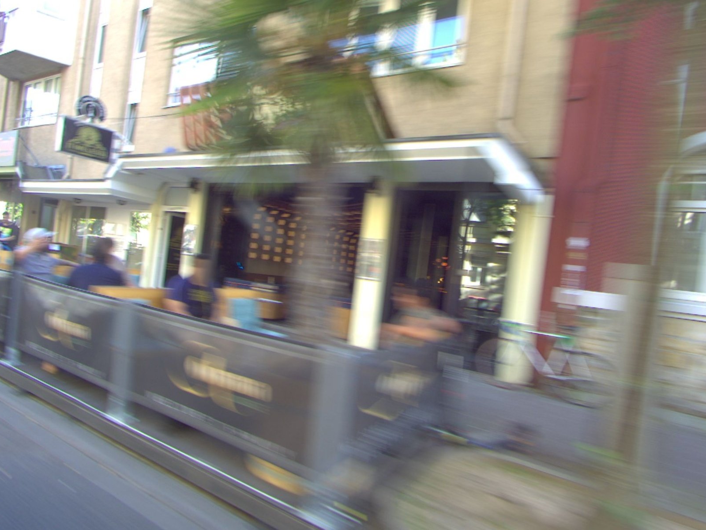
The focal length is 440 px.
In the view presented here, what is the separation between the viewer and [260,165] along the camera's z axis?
139 inches

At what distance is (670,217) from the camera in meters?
2.26

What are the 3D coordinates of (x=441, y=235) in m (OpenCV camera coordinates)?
(2.44, -0.78, 12.05)

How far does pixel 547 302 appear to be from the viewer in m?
6.13

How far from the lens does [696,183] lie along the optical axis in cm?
224

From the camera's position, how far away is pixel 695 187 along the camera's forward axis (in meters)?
2.26

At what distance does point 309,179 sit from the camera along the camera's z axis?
2.99 meters

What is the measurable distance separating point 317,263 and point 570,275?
4.34 meters

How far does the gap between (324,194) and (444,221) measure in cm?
730

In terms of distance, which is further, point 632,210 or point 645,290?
point 632,210

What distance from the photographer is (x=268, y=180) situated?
3.62m

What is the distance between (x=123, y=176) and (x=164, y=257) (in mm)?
2162

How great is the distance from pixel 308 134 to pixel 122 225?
1147 centimetres

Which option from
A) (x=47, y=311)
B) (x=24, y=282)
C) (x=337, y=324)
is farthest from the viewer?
(x=24, y=282)

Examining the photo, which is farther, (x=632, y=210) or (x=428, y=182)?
(x=428, y=182)

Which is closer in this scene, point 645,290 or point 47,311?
point 645,290

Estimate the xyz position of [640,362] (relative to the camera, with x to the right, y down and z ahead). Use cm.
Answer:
(153, 50, 229)

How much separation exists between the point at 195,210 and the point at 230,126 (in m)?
8.04

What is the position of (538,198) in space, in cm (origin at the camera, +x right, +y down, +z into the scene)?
(265, -91, 624)

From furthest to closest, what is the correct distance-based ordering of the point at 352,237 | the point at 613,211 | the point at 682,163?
the point at 352,237, the point at 613,211, the point at 682,163

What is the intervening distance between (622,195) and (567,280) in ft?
4.17

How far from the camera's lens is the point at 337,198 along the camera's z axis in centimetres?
313

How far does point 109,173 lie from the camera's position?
10.2 metres
